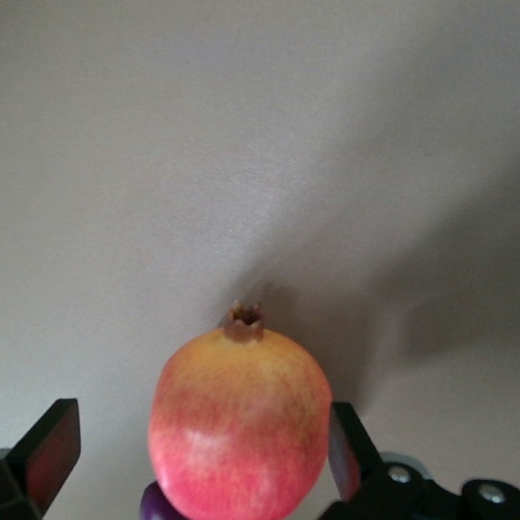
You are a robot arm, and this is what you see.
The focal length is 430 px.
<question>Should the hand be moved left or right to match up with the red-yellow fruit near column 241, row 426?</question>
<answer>right</answer>
